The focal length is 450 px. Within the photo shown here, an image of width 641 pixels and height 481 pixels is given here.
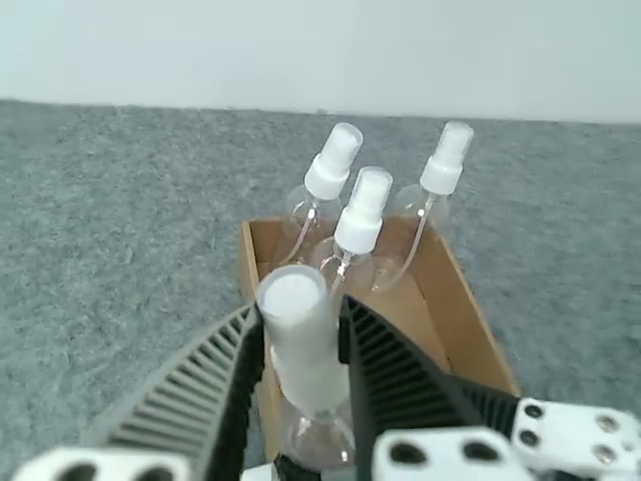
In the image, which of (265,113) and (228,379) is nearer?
(228,379)

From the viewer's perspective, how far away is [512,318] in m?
0.459

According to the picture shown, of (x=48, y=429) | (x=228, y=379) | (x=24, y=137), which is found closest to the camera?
(x=228, y=379)

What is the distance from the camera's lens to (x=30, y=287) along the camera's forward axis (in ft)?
1.278

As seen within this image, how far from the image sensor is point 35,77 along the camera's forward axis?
1.694ft

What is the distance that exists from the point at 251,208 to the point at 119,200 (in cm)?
13.3

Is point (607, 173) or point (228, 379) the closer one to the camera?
point (228, 379)

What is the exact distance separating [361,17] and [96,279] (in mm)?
399

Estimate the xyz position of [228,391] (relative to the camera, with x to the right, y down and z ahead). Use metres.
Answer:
(-0.019, 0.030, 0.093)

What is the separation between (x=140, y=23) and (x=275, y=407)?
430 millimetres

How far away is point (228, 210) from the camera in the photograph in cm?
47.6

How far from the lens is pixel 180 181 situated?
1.603 feet

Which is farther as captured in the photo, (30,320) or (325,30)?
(325,30)

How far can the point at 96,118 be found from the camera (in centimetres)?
52.0

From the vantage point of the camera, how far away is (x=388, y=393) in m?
0.093

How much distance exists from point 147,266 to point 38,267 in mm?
91

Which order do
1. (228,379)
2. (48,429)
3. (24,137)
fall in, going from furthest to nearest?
(24,137) → (48,429) → (228,379)

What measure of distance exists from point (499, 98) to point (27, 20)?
58.5 centimetres

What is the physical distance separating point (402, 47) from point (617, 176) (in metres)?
0.344

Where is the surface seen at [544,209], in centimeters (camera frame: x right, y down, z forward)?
(27.6, -4.2, 55.7)

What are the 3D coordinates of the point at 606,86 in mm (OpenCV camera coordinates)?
(413, -226, 651)

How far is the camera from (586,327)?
18.45 inches

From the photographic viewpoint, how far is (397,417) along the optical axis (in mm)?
87
